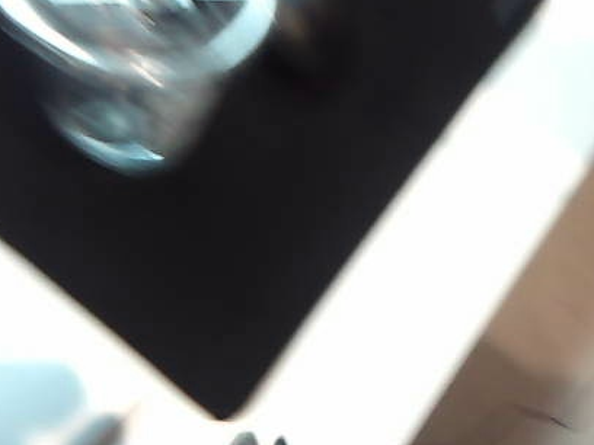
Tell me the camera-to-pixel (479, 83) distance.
approx. 413 mm
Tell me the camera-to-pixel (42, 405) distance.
approx. 287 mm
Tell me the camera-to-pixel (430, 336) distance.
approx. 356 mm
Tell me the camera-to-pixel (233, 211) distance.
approx. 346 mm
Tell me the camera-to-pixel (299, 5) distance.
approx. 356 mm
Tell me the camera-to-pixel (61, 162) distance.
approx. 328 mm
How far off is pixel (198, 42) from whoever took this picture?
approx. 227 mm
